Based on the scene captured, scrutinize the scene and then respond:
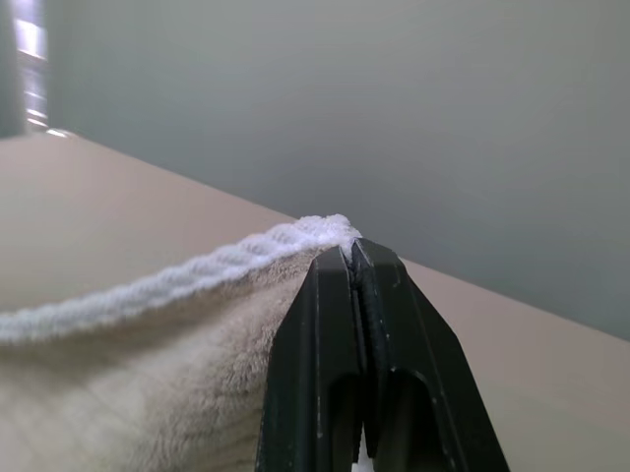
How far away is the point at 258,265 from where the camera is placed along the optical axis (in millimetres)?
107

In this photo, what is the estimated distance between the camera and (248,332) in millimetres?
96

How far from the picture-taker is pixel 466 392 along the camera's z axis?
2.37 inches

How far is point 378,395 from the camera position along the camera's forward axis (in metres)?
0.063

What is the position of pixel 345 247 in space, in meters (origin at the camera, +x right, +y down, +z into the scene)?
(0.009, 0.004, 0.102)

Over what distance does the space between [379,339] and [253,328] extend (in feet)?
0.132

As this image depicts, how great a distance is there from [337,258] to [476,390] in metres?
0.040

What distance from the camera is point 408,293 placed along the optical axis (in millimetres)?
72

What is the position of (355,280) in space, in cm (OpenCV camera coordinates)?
(1.0, 1.0, 8.5)

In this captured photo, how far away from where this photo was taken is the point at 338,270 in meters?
0.081

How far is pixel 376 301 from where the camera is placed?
71mm

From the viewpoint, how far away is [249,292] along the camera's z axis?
0.107m

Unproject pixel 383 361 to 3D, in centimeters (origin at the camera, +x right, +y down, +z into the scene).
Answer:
(1.2, 2.1, 6.2)

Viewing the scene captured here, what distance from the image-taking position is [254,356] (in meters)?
0.090

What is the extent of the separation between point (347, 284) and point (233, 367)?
0.036m

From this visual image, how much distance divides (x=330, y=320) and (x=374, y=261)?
1.9cm

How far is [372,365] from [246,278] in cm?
5.3
